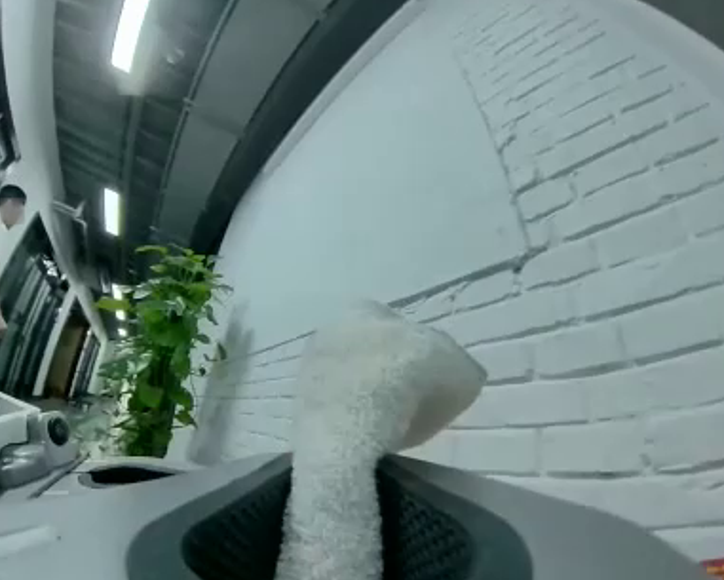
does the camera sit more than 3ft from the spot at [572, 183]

Nope

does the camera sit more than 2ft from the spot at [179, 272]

Yep

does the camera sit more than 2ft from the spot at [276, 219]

Yep

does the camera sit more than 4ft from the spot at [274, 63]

Yep

